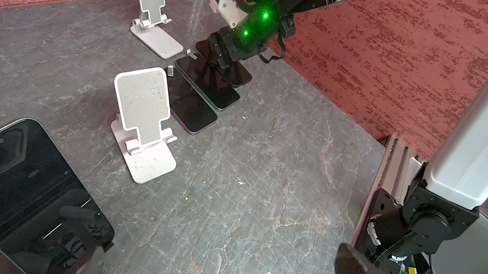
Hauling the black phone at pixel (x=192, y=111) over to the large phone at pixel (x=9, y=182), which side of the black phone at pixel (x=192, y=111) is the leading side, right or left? left
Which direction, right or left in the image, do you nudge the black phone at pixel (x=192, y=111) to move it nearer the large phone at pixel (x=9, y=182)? left
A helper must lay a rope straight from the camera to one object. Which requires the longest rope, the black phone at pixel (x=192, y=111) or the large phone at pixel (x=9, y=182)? the black phone
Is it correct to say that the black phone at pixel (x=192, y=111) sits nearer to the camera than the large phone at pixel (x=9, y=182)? no
